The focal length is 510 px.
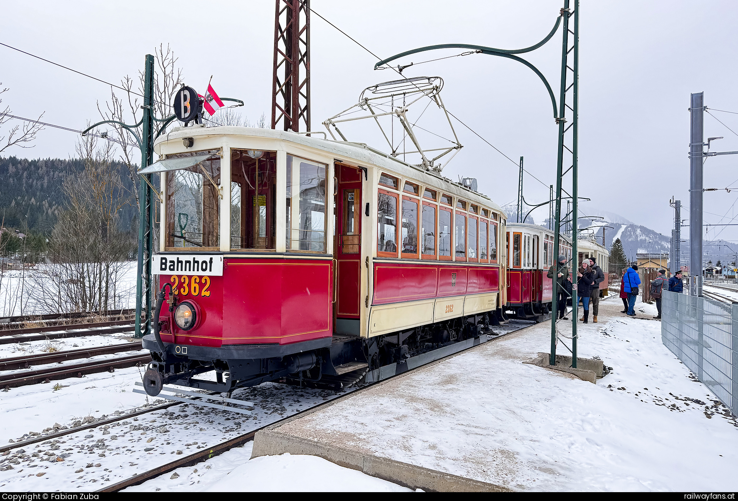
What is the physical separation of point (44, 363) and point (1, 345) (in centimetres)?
250

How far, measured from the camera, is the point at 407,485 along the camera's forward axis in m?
3.58

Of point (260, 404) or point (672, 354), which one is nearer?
point (260, 404)

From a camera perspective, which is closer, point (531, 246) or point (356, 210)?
point (356, 210)

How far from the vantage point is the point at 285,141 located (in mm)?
5684

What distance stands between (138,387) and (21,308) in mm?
12151

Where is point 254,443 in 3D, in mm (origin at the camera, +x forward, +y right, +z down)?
(4305, -971, 1632)

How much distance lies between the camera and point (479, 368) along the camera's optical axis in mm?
7484

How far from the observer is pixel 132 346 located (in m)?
10.4

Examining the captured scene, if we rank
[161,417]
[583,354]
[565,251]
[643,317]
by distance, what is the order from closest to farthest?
[161,417]
[583,354]
[643,317]
[565,251]

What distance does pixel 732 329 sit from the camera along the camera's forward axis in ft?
21.4

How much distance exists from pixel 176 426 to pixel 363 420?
2257 millimetres

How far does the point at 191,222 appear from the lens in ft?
19.2

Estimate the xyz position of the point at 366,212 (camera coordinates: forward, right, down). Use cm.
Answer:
(688, -3, -51)

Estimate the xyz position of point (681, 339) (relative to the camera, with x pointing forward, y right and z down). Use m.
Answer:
(10.09, 6.20, 1.76)

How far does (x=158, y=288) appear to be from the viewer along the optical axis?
5859 millimetres

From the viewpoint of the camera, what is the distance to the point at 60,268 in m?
17.4

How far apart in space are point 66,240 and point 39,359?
34.2 ft

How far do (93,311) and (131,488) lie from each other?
48.5 feet

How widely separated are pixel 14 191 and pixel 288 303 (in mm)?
72957

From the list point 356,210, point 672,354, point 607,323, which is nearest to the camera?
point 356,210

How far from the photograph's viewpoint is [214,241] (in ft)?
18.4

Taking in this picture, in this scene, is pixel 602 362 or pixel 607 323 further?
pixel 607 323
